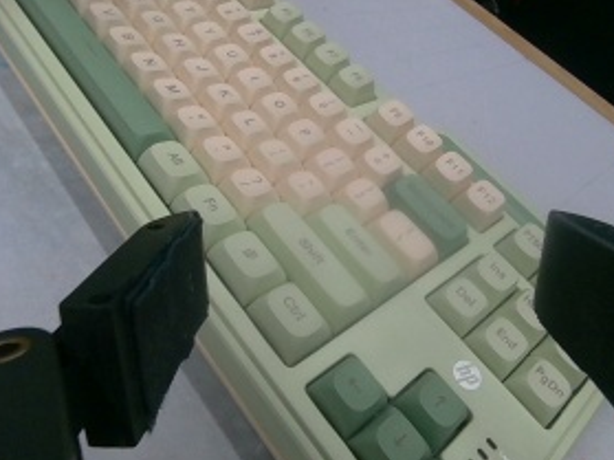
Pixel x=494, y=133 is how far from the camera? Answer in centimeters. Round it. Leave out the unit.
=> 31
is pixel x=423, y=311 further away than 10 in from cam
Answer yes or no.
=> No.
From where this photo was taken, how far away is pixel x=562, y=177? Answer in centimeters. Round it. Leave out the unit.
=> 30
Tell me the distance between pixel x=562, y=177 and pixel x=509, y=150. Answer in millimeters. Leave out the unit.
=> 39
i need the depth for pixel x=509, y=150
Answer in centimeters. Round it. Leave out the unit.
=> 31
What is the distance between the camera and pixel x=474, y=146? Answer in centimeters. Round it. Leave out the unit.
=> 30
